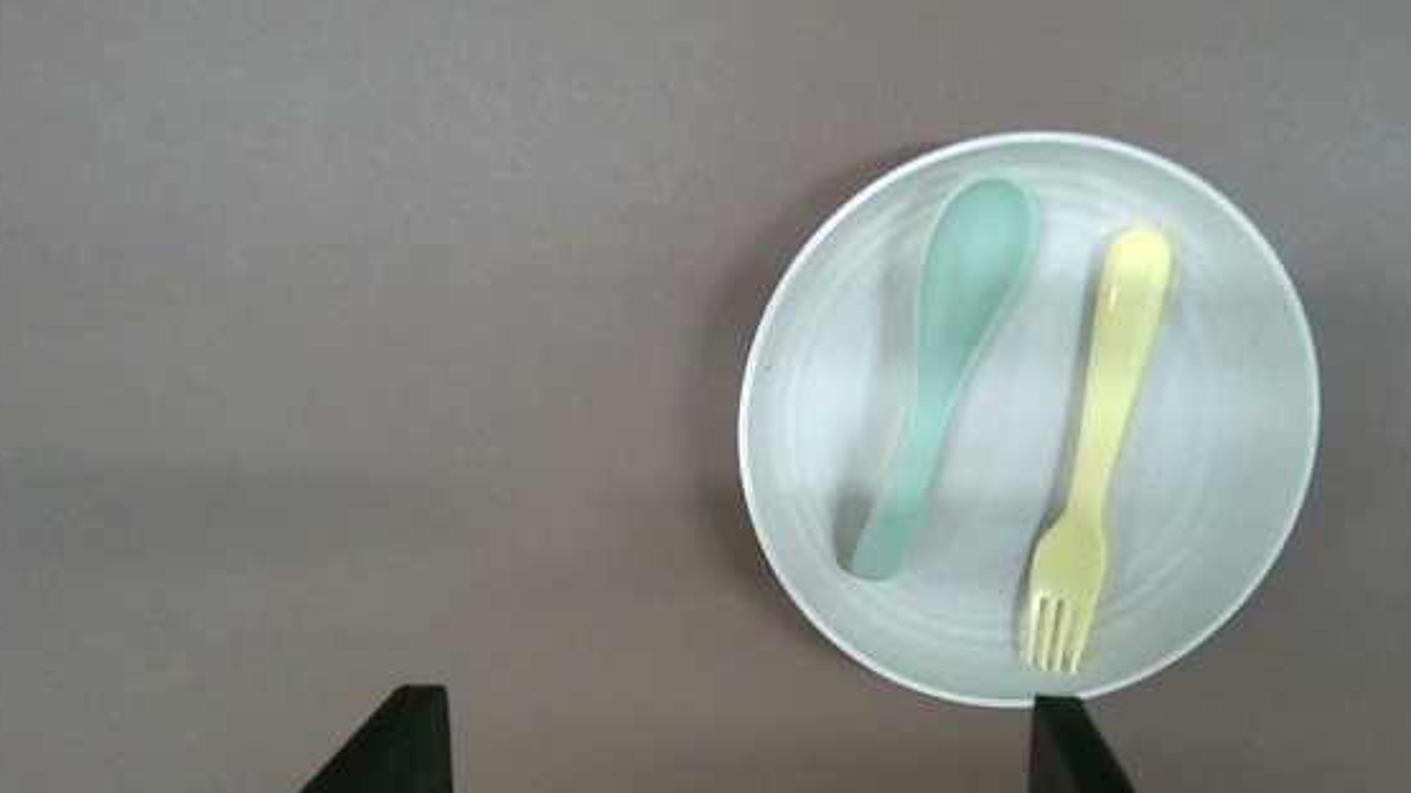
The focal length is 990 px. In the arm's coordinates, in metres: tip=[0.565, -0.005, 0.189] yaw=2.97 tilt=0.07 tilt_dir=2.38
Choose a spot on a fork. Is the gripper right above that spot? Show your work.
Fork: pixel (1069, 555)
Going straight down, the gripper lands at: (742, 497)
Offset right in the picture ≈ 0.119 m
Offset up in the picture ≈ -0.030 m
Picture right, in the arm's axes = (cos(yaw), sin(yaw)) = (cos(2.97), sin(2.97)) = (-0.985, 0.171)
Picture up, in the arm's axes = (-sin(yaw), cos(yaw)) = (-0.171, -0.985)
Move = offset right × picture right + offset up × picture up = 0.119 × (-0.985, 0.171) + (-0.030) × (-0.171, -0.985) = (-0.112, 0.050) m
New position = tip + move = (0.565, -0.005) + (-0.112, 0.050) = (0.453, 0.045) m
Distance to move = √((-0.112)² + 0.050²) = 0.123 m
Lined up (within 0.02 m)? 0.123 ≥ 0.02, so no
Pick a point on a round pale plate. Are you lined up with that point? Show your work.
Round pale plate: pixel (1216, 461)
Going straight down, the gripper lands at: (742, 497)
Offset right in the picture ≈ 0.174 m
Offset up in the picture ≈ 0.002 m
Picture right, in the arm's axes = (cos(yaw), sin(yaw)) = (cos(2.97), sin(2.97)) = (-0.985, 0.171)
Picture up, in the arm's axes = (-sin(yaw), cos(yaw)) = (-0.171, -0.985)
Move = offset right × picture right + offset up × picture up = 0.174 × (-0.985, 0.171) + 0.002 × (-0.171, -0.985) = (-0.172, 0.028) m
New position = tip + move = (0.565, -0.005) + (-0.172, 0.028) = (0.393, 0.023) m
Distance to move = √((-0.172)² + 0.028²) = 0.174 m
Lined up (within 0.02 m)? 0.174 ≥ 0.02, so no
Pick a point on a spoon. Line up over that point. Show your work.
Spoon: pixel (980, 245)
Going straight down, the gripper lands at: (742, 497)
Offset right in the picture ≈ 0.082 m
Offset up in the picture ≈ 0.082 m
Picture right, in the arm's axes = (cos(yaw), sin(yaw)) = (cos(2.97), sin(2.97)) = (-0.985, 0.171)
Picture up, in the arm's axes = (-sin(yaw), cos(yaw)) = (-0.171, -0.985)
Move = offset right × picture right + offset up × picture up = 0.082 × (-0.985, 0.171) + 0.082 × (-0.171, -0.985) = (-0.095, -0.067) m
New position = tip + move = (0.565, -0.005) + (-0.095, -0.067) = (0.470, -0.072) m
Distance to move = √((-0.095)² + (-0.067)²) = 0.116 m
Lined up already (within 0.02 m)? 0.116 ≥ 0.02, so no
